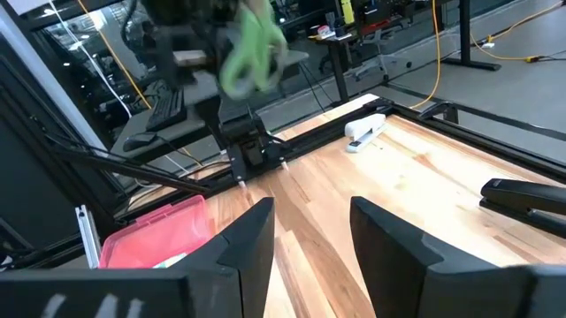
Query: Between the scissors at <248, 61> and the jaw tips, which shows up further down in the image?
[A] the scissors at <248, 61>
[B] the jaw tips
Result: [B]
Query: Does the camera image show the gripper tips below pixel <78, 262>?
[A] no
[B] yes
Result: [A]
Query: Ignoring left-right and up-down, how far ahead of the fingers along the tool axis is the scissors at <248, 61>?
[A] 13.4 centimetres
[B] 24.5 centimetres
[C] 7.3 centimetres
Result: [B]
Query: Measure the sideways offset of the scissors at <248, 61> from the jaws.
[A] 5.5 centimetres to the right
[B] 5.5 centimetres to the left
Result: [B]
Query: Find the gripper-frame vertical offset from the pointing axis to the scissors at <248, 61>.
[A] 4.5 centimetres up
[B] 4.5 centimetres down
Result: [A]
